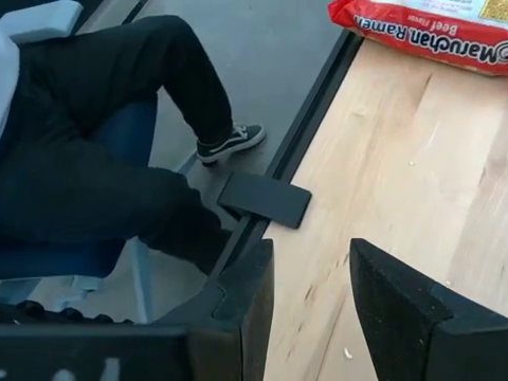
Query: How far is the red-white Maruchan packet displaced sideways from the gripper fingers?
Result: 10.5 cm to the right.
Query: how far forward must the claw go to be level with the red-white Maruchan packet
Result: 11.8 cm.
Query: gripper cam: up or down to line up with the red-white Maruchan packet?
Result: Up.
